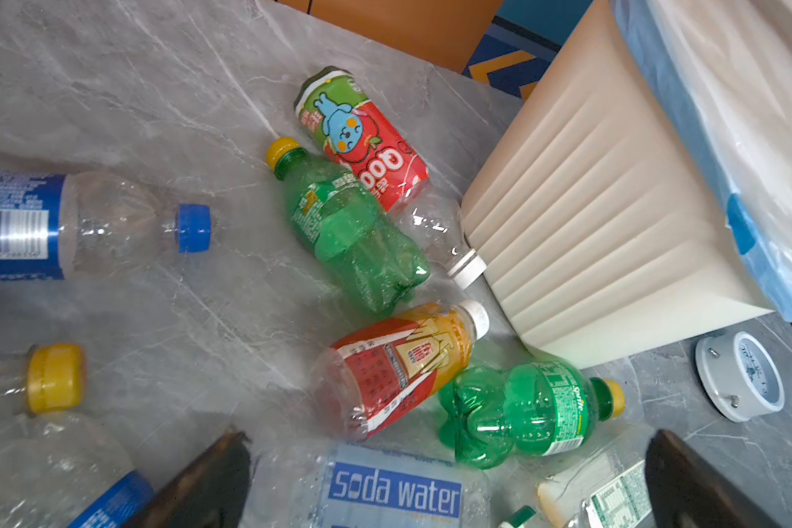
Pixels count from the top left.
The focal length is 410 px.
> i need to know: does the yellow cap near <56, 378> go farther from the camera or closer to the camera when it's moved to the white cap near <470, 305>?
farther
> If the yellow cap near <56, 378> stays put, which way does the green label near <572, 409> go to reach it, right or left?
left
> To put the white cap near <470, 305> where the yellow cap near <56, 378> is, should it go right or left in the photo?
left
> Which way does the white cap near <470, 305> have to go in the picture to reach the green label? Up or down?
down
> Depth check: is the green label closer to or farther from the camera than the yellow cap near <56, 378> is? Answer closer or farther.
farther
